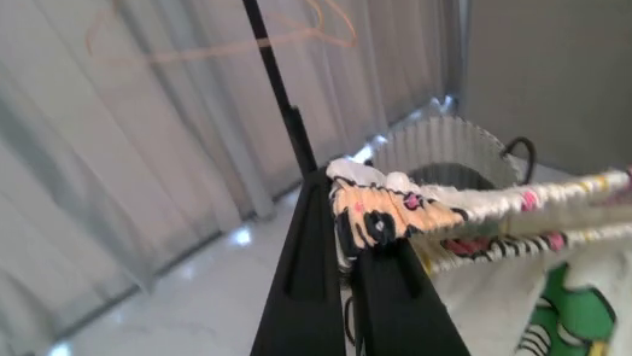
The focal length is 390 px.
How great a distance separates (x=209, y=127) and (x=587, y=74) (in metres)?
1.234

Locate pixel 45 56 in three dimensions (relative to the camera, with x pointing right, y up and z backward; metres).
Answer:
(-0.758, 0.342, -1.067)

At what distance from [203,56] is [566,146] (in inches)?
49.66

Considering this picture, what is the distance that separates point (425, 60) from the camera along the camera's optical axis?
1.910 metres

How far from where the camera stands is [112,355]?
1.279 metres

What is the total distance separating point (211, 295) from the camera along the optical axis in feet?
4.544

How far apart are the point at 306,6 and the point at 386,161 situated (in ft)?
2.362

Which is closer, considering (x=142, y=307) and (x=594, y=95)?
(x=594, y=95)

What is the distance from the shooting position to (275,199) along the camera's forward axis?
5.510 ft

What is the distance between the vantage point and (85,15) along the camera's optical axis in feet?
3.513

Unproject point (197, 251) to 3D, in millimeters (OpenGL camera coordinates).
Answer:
(-479, -299, -1556)

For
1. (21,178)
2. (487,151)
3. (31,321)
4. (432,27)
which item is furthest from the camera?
(432,27)

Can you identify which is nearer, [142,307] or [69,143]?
[69,143]

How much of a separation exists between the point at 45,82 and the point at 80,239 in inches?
20.94

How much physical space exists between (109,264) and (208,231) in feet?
1.251

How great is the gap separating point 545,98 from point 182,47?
1.217 m

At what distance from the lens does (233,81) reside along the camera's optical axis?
4.572 ft

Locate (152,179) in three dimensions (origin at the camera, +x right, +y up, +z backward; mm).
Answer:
(-594, -6, -1401)

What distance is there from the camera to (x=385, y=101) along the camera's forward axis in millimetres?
1856

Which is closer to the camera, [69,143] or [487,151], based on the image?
[487,151]

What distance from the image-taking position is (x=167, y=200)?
4.797ft

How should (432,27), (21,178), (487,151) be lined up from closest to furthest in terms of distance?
(487,151) < (21,178) < (432,27)

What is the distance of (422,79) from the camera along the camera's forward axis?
6.403ft
